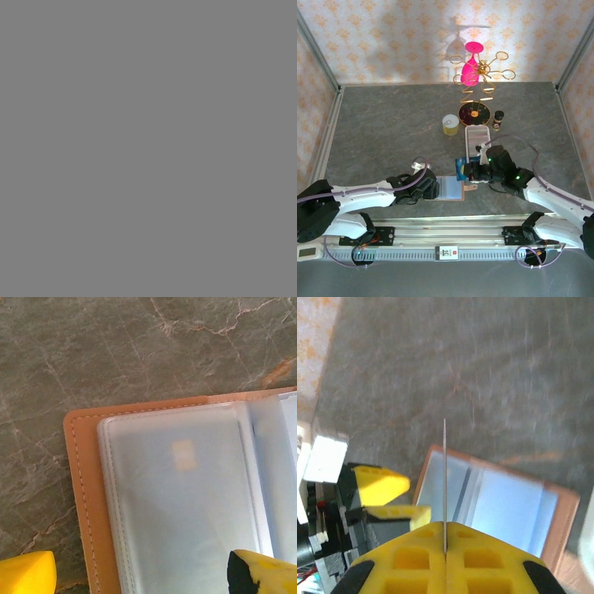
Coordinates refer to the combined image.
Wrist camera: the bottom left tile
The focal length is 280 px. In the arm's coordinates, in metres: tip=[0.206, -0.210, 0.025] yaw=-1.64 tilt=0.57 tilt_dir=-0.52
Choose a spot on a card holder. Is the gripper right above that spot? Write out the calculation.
Card holder: at (195, 504)
Spot straight below the gripper: (134, 561)
Offset right in the picture ~ 0.024 m
Offset up in the picture ~ 0.020 m
Picture right, in the arm's axes = (cos(yaw), sin(yaw)) = (cos(-1.64), sin(-1.64)) = (-0.069, -0.998)
Picture up, in the arm's axes = (-sin(yaw), cos(yaw)) = (0.998, -0.069)
Move = offset right * picture right + offset up * picture up = 0.024 * (-0.069, -0.998) + 0.020 * (0.998, -0.069) = (0.018, -0.025) m
Goal = tip + move = (0.206, -0.210) + (0.018, -0.025) = (0.224, -0.235) m
Distance to move = sqrt(0.018**2 + (-0.025)**2) = 0.031 m
Lined up (within 0.02 m)? 0.031 >= 0.02, so no
